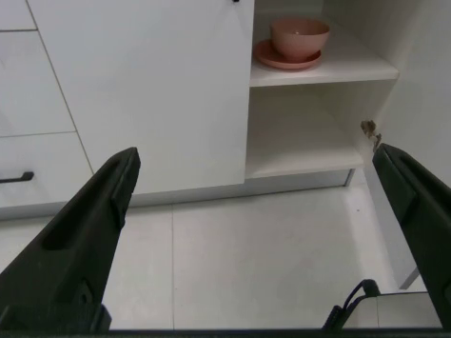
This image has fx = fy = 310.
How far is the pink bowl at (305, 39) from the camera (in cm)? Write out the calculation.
Real size ≈ 12.7 cm
Endpoints: (271, 39), (326, 39)
Size in pixels = 326 - 271 = 55 px
Depth = focal length · real size / size in pixels = 310 · 12.7 / 55 = 71.6 cm
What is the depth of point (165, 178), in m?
0.803
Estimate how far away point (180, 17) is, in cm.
57.1
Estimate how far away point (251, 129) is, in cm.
99.8
